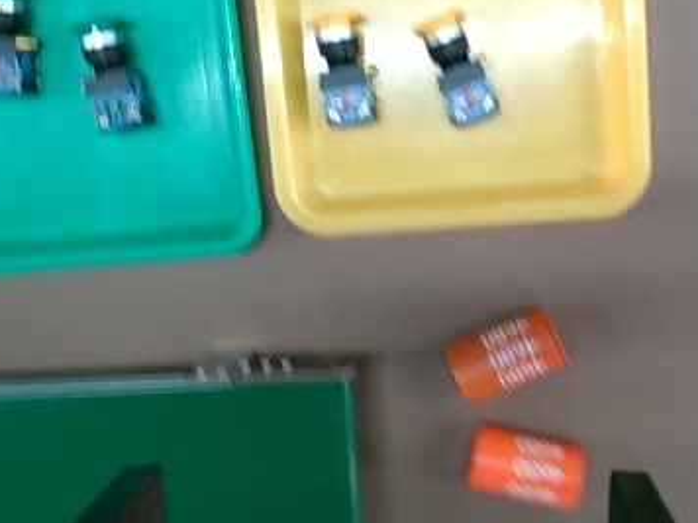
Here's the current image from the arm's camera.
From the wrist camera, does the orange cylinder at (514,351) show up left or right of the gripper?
Right.
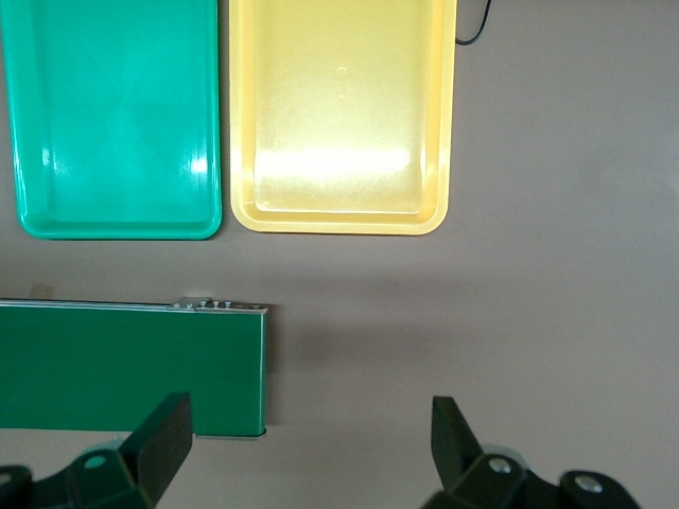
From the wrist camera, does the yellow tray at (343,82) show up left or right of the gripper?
Right.
